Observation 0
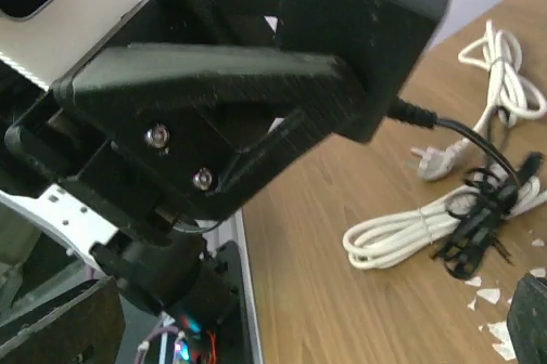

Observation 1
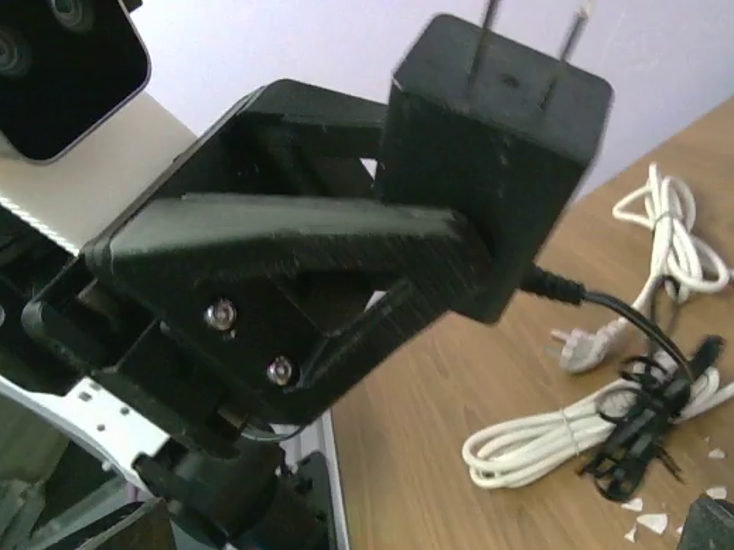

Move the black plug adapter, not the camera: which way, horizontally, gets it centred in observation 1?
Left
